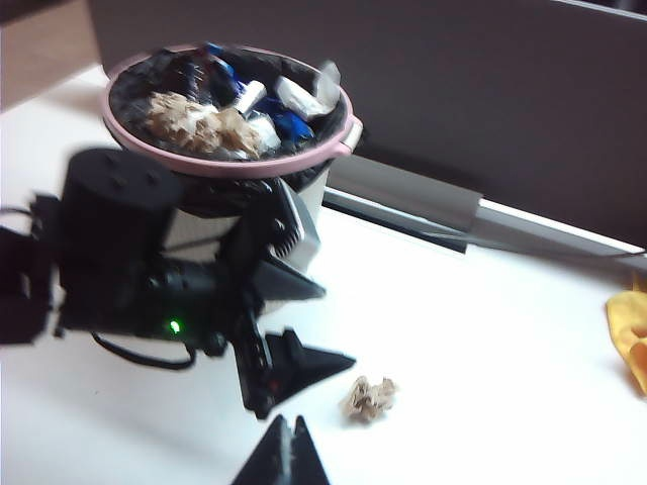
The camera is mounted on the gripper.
From the camera's viewpoint, the closer of the paper ball located at x=370, y=396 and point x=395, y=164 is the paper ball located at x=370, y=396.
In camera coordinates, point x=381, y=362 has a depth of 570 mm.
Point x=497, y=156 sits deeper in the scene than point x=333, y=370, by 416 mm.
The distance between the lens and point x=60, y=239 is 241 mm.
In this image, the depth of point x=562, y=201 is roughly 752 mm.
